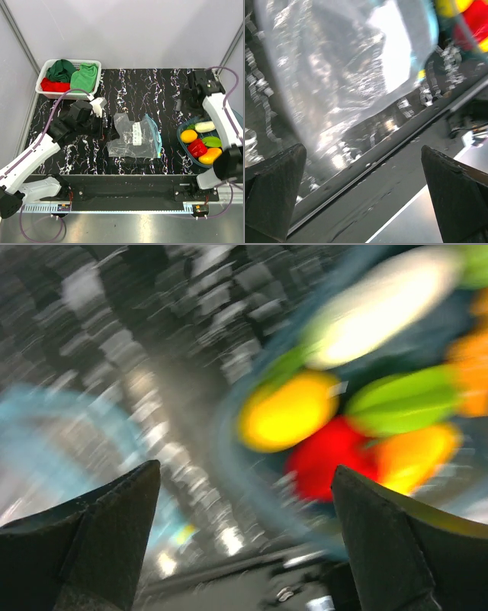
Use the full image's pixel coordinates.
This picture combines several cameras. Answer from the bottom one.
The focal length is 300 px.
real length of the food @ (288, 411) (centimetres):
9.8
